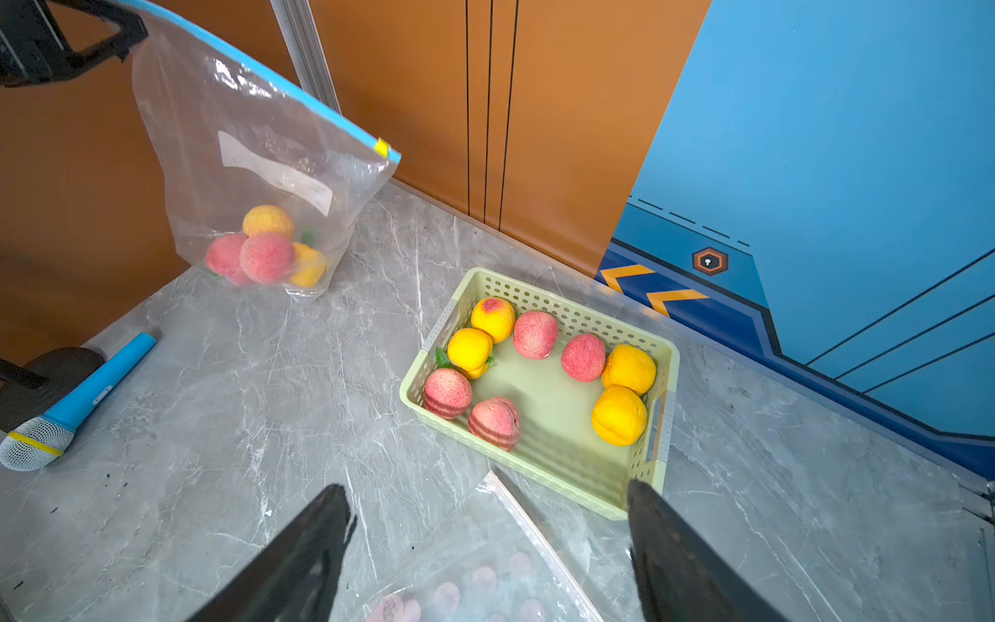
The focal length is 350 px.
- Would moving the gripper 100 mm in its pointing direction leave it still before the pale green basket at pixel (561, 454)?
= yes
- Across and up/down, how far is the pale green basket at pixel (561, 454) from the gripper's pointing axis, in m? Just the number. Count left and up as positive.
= (-0.092, -0.270)
